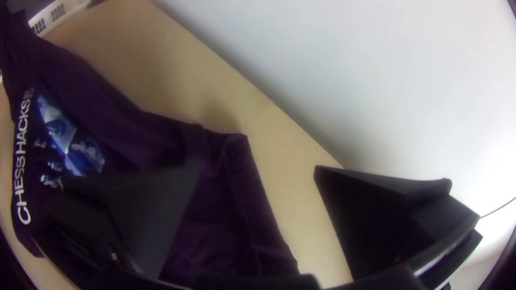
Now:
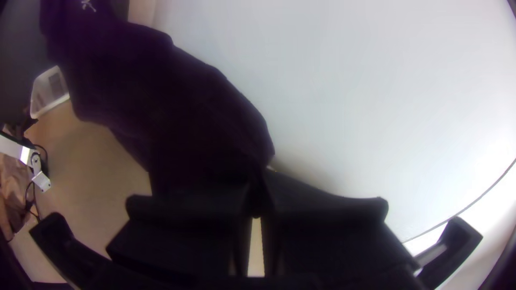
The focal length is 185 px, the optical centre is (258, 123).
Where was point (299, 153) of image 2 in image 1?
[345, 111]
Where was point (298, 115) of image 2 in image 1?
[355, 49]
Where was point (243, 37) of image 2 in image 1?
out of view
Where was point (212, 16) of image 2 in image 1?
out of view
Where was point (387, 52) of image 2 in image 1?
out of view
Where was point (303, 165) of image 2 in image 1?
[348, 130]
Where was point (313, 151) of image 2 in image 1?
[369, 110]
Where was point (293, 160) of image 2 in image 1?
[334, 121]
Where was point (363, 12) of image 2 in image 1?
out of view
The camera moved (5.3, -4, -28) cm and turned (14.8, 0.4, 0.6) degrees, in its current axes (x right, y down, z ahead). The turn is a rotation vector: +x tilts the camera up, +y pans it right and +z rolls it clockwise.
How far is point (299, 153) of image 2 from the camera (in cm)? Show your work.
In image 1: (345, 111)
Lens distortion: too large to triangulate
Depth ≈ 69.1 cm
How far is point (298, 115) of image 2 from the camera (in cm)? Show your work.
In image 1: (355, 49)
Lens distortion: too large to triangulate
Depth ≈ 62.0 cm
